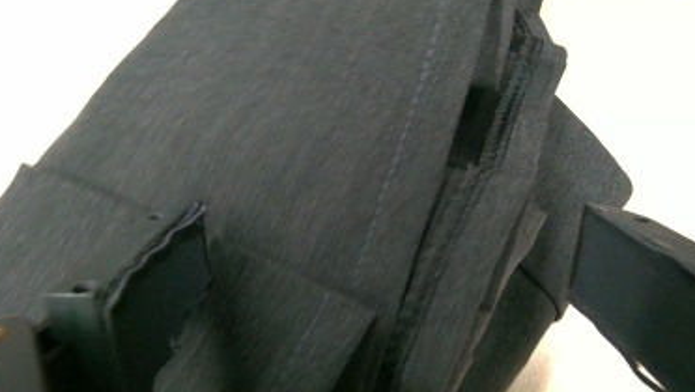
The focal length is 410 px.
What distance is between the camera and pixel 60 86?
202 millimetres

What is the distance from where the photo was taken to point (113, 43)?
0.21 metres

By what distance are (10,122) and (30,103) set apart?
0.042 ft

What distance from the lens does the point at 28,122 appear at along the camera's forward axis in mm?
197

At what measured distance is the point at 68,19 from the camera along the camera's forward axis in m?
0.22

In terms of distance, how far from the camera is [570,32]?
17.9 cm

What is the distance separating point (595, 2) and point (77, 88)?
24.9cm

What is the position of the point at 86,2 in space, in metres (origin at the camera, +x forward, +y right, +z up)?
(0.221, -0.141, 0.105)

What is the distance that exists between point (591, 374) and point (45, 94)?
0.870 feet

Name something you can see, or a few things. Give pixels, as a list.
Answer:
- folded dark grey garment [331, 180]

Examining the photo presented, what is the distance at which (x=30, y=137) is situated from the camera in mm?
193

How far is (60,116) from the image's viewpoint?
19.5 cm

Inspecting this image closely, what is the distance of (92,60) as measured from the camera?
0.21m

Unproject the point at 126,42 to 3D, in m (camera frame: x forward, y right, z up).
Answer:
(0.206, -0.112, 0.078)
